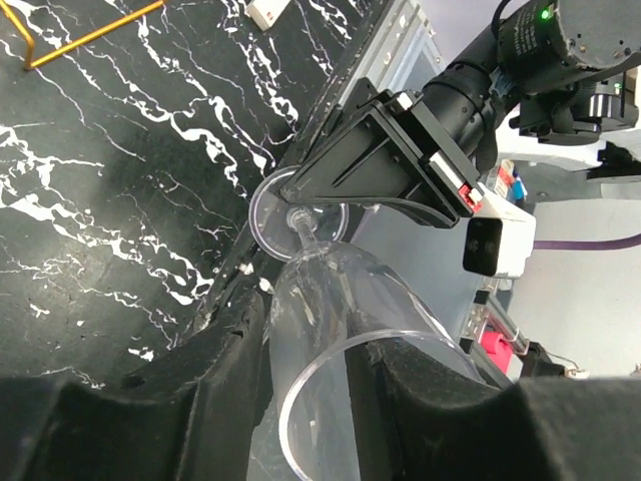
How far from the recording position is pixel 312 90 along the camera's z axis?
558 mm

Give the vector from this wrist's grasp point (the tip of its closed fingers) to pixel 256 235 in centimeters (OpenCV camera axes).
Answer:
(-3.7, -2.2, 15.0)

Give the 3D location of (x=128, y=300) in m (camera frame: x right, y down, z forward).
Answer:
(-0.181, 0.056, 0.402)

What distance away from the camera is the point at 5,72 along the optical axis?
32.9 centimetres

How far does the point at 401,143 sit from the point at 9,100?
1.000 feet

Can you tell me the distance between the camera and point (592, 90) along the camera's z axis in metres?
0.303

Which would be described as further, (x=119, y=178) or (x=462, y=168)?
(x=119, y=178)

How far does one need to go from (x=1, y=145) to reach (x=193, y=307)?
8.72 inches

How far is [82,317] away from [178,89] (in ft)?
0.775

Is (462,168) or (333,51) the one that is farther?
(333,51)

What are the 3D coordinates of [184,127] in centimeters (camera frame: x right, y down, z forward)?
(-13.8, -11.4, 43.6)

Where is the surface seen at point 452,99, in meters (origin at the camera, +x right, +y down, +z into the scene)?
(0.089, -0.095, 0.294)

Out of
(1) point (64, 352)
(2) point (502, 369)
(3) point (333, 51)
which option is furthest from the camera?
(2) point (502, 369)

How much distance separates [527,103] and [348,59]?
1.060 ft

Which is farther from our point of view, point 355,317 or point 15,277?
point 15,277

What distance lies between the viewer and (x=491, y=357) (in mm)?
932

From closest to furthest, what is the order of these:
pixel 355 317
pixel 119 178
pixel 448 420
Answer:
pixel 448 420 → pixel 355 317 → pixel 119 178

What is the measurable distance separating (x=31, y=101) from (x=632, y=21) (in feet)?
1.368

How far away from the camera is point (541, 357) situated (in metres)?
1.058

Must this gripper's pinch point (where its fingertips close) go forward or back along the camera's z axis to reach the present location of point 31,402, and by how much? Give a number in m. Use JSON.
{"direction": "back", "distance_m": 0.118}

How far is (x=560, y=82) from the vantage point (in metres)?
0.266

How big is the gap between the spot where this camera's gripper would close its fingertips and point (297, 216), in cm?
15.1

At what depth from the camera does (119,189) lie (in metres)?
0.393

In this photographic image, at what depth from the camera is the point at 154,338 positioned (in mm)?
420

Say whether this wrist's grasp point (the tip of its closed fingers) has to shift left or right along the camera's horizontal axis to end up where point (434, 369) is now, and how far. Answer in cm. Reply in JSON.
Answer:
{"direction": "right", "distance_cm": 2.8}

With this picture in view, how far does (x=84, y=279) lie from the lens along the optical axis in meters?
0.374

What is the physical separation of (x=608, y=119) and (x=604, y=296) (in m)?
1.780
